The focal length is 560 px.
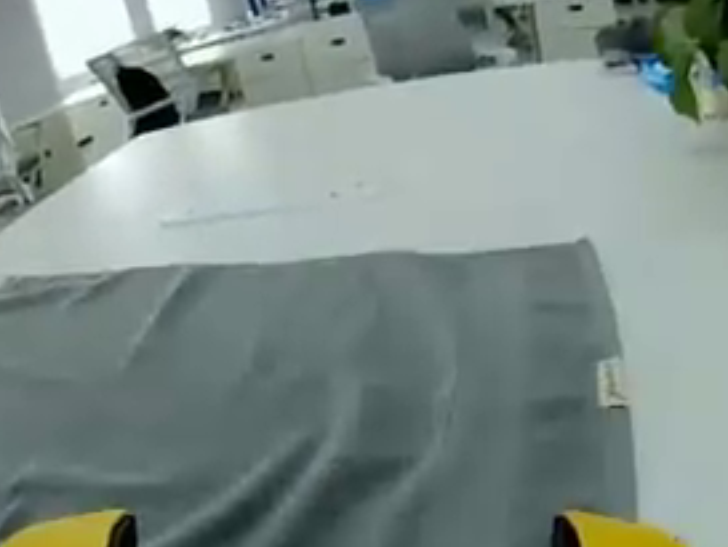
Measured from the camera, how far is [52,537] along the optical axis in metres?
0.083

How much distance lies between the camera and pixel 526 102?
32.38 inches

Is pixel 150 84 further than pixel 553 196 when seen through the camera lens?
Yes

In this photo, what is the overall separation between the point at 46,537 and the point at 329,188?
60.5cm

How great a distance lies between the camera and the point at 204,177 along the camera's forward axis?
2.767ft

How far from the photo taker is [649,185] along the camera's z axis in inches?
19.93

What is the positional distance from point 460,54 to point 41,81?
3699 mm

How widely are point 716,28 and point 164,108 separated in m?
2.611

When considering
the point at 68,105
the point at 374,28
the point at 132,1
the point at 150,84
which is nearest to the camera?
the point at 374,28

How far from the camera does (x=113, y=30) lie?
18.241ft

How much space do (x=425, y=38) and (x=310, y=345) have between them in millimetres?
2336

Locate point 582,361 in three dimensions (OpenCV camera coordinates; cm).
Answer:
(13.5, 5.4, 32.5)

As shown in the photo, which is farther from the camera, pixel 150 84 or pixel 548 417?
pixel 150 84

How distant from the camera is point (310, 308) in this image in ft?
1.439

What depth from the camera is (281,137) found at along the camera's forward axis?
0.944 m

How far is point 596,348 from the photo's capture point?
0.331 m

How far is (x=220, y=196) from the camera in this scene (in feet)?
2.409

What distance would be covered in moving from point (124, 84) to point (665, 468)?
2861 millimetres

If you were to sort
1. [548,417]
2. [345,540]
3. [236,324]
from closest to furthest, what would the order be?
[345,540], [548,417], [236,324]

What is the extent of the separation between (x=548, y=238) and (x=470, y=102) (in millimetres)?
496

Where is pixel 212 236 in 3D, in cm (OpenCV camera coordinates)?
(-17.1, -4.2, 61.9)

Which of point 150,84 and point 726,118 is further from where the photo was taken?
point 150,84

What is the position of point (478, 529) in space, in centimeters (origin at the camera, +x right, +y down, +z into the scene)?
(5.5, 12.1, 24.3)
